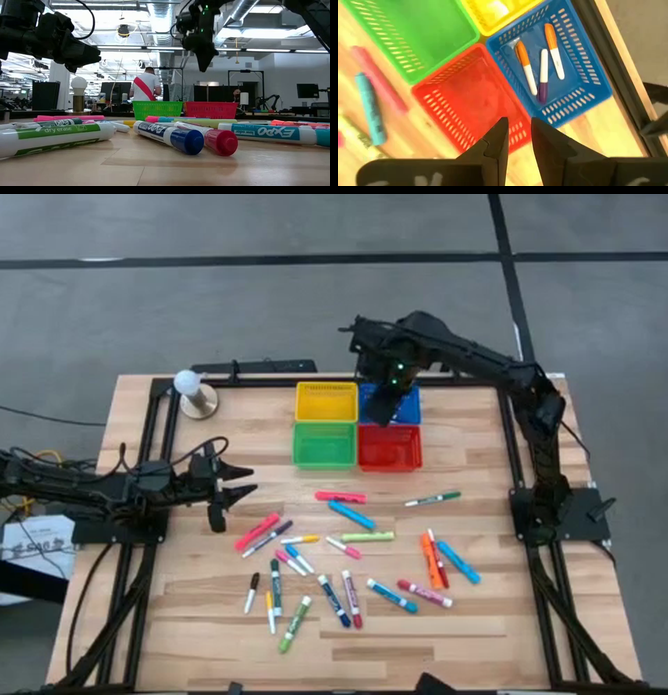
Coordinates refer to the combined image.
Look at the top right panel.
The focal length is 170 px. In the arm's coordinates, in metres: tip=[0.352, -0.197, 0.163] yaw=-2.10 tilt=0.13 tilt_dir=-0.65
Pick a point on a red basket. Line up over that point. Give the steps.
Red basket: at (475, 95)
Where the gripper would land: (510, 88)
Error right in the image ~ -0.054 m
Error up in the image ~ -0.024 m
Image right, in the arm's axes = (cos(yaw), sin(yaw)) = (cos(-2.10), sin(-2.10)) = (-0.505, -0.863)
Image up, in the arm's axes = (-sin(yaw), cos(yaw)) = (0.863, -0.505)
Move = error right * image right + error up * image up = -0.054 * (-0.505, -0.863) + (-0.024) * (0.863, -0.505) = (0.007, 0.059) m
New position = tip + move = (0.352, -0.197) + (0.007, 0.059) = (0.359, -0.138) m
Distance to move = sqrt(0.007**2 + 0.059**2) = 0.059 m
Lined up before the move (within 0.02 m)? 0.059 >= 0.02, so no
